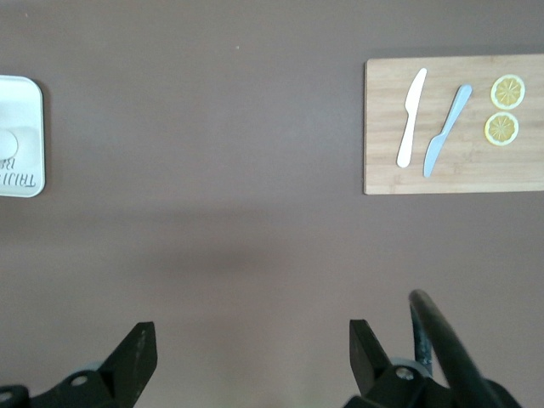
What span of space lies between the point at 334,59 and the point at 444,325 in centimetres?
56.6

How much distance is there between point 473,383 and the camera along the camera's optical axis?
0.09 meters

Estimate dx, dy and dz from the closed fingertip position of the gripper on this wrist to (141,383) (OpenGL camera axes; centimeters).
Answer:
(-4.2, -1.2, 3.3)

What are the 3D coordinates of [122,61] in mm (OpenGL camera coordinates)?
(-276, 262, -595)

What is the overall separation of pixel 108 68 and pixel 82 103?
8.2 cm

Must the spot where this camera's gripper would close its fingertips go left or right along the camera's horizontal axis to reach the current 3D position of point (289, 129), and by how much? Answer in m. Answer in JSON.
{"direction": "right", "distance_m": 0.039}

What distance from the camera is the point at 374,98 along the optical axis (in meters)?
0.58

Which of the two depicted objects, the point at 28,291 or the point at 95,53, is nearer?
the point at 95,53

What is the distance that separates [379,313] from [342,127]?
36.5cm

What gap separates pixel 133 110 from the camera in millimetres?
606

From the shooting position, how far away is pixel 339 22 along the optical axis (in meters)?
0.58

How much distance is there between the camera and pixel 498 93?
0.58 metres

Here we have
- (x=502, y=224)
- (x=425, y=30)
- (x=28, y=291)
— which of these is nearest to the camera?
(x=425, y=30)

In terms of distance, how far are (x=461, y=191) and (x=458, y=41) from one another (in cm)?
26.6

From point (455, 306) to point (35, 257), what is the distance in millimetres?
833

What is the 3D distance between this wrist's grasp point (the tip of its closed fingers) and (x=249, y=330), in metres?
0.53

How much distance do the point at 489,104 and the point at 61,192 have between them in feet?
2.65

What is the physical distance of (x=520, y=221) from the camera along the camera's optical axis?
2.008 ft

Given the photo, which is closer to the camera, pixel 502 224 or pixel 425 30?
pixel 425 30

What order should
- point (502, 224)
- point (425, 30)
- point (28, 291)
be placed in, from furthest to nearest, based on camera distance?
point (28, 291) > point (502, 224) > point (425, 30)

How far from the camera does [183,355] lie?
666 mm

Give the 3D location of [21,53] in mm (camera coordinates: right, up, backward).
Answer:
(-463, 279, -598)

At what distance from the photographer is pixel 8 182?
0.63m

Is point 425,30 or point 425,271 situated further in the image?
point 425,271

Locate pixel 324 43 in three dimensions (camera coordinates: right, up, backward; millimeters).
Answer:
(89, 287, -582)

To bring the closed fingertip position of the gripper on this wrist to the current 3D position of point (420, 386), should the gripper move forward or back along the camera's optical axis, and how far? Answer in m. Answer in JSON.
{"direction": "back", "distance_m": 0.066}

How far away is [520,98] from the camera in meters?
0.58
